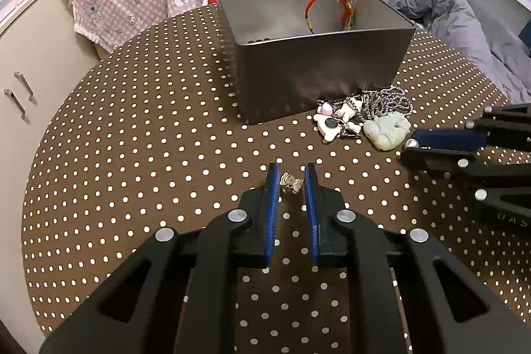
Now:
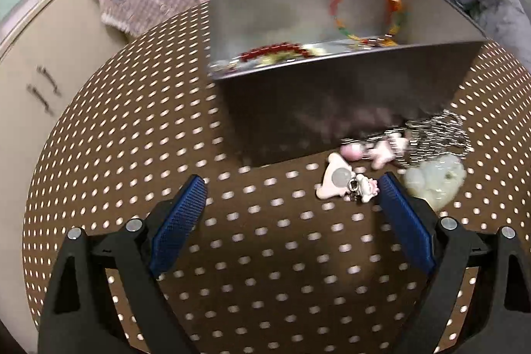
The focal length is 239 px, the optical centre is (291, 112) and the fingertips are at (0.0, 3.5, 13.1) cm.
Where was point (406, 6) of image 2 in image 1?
[356, 11]
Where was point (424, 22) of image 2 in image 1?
[369, 21]
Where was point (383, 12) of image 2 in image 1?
[341, 16]
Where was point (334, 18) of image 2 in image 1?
[306, 21]
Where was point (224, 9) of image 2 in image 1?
[227, 11]
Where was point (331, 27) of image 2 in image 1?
[301, 28]
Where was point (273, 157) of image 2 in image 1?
[264, 118]
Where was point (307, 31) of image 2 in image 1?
[283, 31]
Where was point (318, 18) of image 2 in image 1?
[292, 21]
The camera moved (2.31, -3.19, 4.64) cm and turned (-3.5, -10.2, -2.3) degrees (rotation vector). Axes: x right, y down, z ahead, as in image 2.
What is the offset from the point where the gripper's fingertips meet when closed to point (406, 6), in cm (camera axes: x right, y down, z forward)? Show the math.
Match in image 1: (356, 11)
Lens distortion: too large to triangulate
Estimated depth ≈ 15.9 cm
Right of the camera ≈ 9.1 cm
Down from the camera ≈ -8.4 cm
From the fingertips = (right, down, depth) − fingertips = (9.1, -8.4, 15.9) − (0.0, 3.5, 13.1) = (9.1, -11.9, 2.8) cm
Between the fingers? no
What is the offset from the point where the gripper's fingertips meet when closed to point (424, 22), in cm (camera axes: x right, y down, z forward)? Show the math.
Match in image 1: (369, 21)
Lens distortion: too large to triangulate
Estimated depth ≈ 14.3 cm
Right of the camera ≈ 9.6 cm
Down from the camera ≈ -6.4 cm
From the fingertips = (right, down, depth) − fingertips = (9.6, -6.4, 14.3) − (0.0, 3.5, 13.1) = (9.6, -9.9, 1.2) cm
Between the fingers? no
